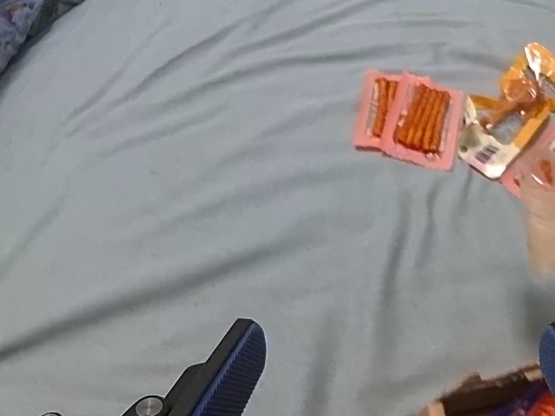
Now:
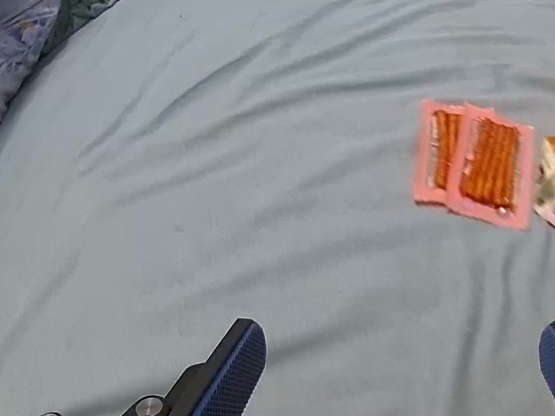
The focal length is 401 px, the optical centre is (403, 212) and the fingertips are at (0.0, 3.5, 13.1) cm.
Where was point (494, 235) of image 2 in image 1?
[422, 174]
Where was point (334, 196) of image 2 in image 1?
[288, 143]
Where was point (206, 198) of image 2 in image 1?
[179, 148]
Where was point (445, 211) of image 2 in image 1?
[380, 154]
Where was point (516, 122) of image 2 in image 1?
[448, 87]
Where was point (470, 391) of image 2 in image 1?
[397, 298]
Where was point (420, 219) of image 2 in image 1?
[358, 159]
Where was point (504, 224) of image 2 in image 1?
[430, 166]
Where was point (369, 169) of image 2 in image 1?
[317, 123]
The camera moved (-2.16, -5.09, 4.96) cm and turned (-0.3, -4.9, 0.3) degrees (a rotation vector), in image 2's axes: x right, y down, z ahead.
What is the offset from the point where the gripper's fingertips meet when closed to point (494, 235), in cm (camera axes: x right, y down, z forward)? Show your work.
Match in image 1: (422, 174)
Lens distortion: small
Without the rotation = (422, 174) rotated by (0.3, 4.9, -0.3) degrees = (456, 171)
Shift in y = 171 - 235 = -64 px
Pixels from centre = 171 - 212 = -41 px
Depth = (focal length * move down - pixels from centre * move ahead) / shift = (401 * (-5.09) - (-41) * 4.96) / (-64) = (-2041.09 - (-203.36)) / (-64) = -1837.73 / (-64) = 28.7 cm
Right of the camera: about 6.7 cm
Down from the camera: about 1.6 cm
Offset = (right, down, depth) - fingertips = (6.7, 1.6, 28.7) - (0.0, 3.5, 13.1) = (6.7, -1.9, 15.6) cm
Between the fingers? no
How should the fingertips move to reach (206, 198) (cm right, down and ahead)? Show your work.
Match in image 1: (179, 148)
Lens distortion: too large to triangulate
Depth: about 30.1 cm
Right of the camera: about -16.2 cm
Down from the camera: about -1.1 cm
Offset = (right, down, depth) - fingertips = (-16.2, -1.1, 30.1) - (0.0, 3.5, 13.1) = (-16.2, -4.6, 17.0) cm
Between the fingers? no
